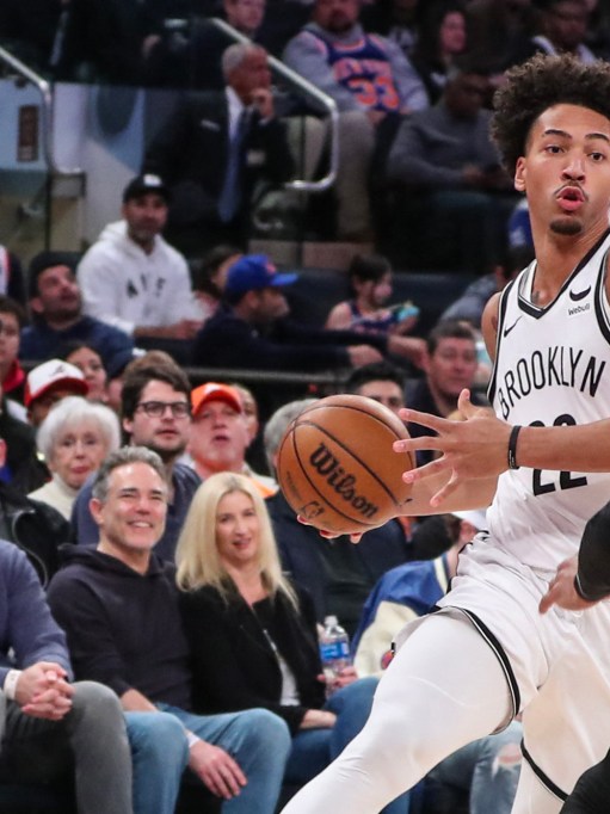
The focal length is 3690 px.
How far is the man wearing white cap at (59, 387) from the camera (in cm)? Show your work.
Endpoints: (26, 414), (85, 375)
True size ≈ 32.1 cm
Size in pixels = √((85 - 26)² + (414 - 375)²) = 71 px
Depth = focal length × true size / size in pixels = 3690 × 32.1 / 71 = 1668.3 cm
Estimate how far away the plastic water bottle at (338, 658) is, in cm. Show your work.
Endpoints: (329, 615), (340, 688)
True size ≈ 30.0 cm
Size in pixels = √((340 - 329)² + (688 - 615)²) = 74 px
Depth = focal length × true size / size in pixels = 3690 × 30.0 / 74 = 1495.9 cm
